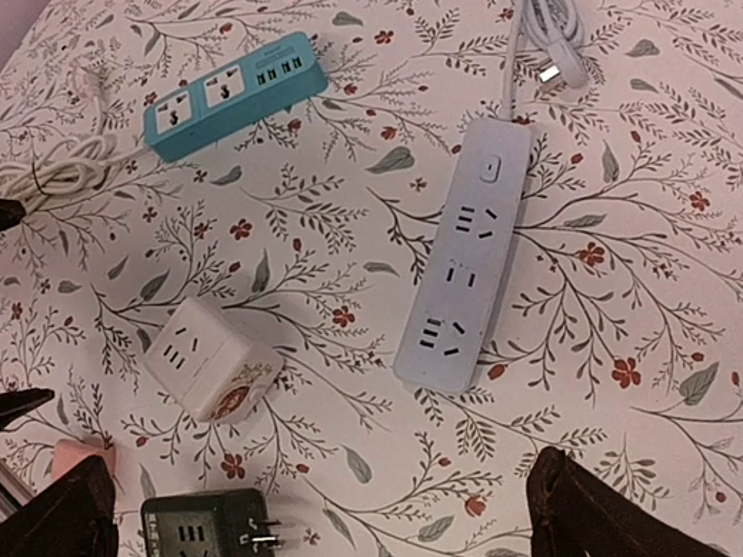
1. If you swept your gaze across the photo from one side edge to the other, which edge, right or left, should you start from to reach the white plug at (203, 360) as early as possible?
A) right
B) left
B
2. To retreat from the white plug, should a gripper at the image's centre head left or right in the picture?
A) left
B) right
B
